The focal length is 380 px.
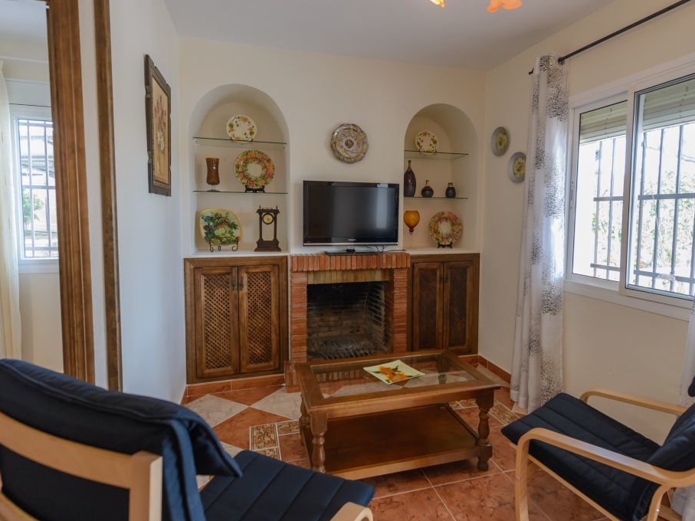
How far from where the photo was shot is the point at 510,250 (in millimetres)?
3078

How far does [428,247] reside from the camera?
3.77 meters

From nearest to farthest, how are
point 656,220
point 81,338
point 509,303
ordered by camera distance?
1. point 81,338
2. point 656,220
3. point 509,303

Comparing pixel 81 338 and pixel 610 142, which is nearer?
pixel 81 338

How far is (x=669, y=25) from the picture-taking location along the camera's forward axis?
179 centimetres

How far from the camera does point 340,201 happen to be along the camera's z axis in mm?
3168

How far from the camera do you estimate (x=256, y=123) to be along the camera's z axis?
340cm

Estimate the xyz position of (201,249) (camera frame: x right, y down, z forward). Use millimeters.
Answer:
(-1235, -109, 3387)

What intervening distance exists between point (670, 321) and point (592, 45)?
1691 millimetres

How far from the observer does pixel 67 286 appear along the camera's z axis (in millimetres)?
1392

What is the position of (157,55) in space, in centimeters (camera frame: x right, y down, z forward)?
(-109, -120, 225)

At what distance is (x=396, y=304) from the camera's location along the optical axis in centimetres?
329

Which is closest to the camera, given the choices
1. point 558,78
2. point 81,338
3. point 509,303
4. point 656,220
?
point 81,338

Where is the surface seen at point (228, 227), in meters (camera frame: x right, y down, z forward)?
(-0.96, -0.28, 3.24)

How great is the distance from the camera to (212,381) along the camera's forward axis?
3.18 metres

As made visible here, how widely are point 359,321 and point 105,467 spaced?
3142mm

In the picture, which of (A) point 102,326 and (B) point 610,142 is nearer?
(A) point 102,326

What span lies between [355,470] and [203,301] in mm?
1795

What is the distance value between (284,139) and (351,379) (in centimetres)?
209

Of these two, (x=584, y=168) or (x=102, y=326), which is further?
(x=584, y=168)

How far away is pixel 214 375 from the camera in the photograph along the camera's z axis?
10.5 feet

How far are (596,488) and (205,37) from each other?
352 cm

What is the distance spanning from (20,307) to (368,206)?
8.66 ft
